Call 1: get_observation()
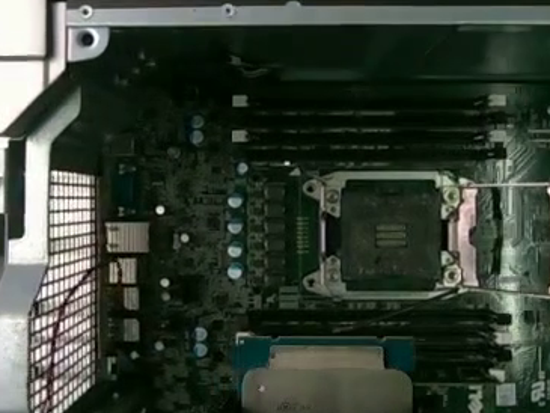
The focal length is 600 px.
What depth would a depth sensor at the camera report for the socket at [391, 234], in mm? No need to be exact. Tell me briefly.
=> Roughly 353 millimeters.
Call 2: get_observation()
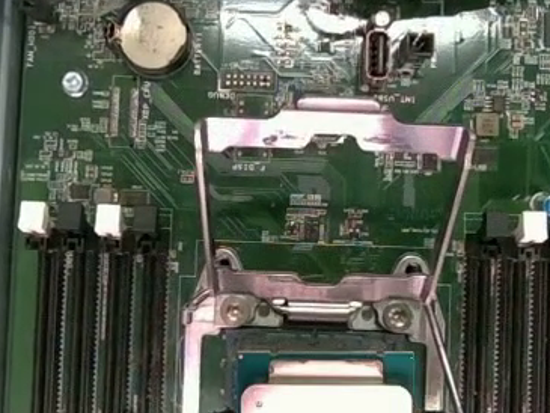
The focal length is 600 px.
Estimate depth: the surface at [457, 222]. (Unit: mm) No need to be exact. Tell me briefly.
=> Around 177 millimeters.
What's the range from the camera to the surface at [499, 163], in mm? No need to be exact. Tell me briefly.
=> Its depth is about 177 millimeters.
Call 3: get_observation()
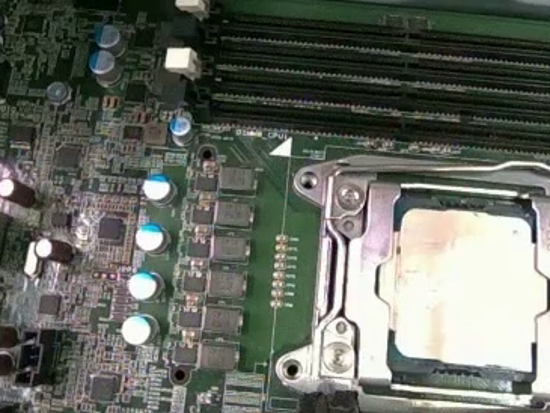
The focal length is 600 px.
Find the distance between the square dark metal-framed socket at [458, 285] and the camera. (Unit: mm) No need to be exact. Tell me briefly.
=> I'd say 172 millimeters.
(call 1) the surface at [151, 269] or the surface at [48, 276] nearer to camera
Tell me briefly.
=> Pretty sure it's the surface at [48, 276].
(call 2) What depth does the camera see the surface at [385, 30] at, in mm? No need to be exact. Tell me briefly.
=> Close to 164 millimeters.
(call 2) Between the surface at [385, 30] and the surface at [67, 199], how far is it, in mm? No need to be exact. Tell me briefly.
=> Around 105 millimeters, point to point.
